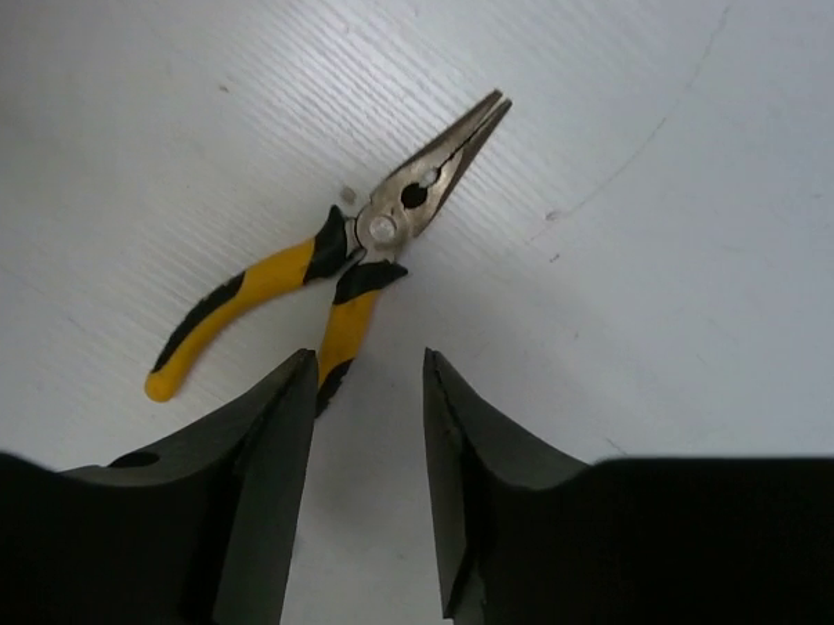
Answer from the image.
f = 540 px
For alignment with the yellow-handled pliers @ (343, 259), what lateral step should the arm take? 0.4 in left
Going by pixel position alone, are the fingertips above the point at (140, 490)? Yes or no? Yes
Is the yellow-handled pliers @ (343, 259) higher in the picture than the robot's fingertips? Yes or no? Yes
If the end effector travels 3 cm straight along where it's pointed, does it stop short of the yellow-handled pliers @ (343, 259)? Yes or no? Yes
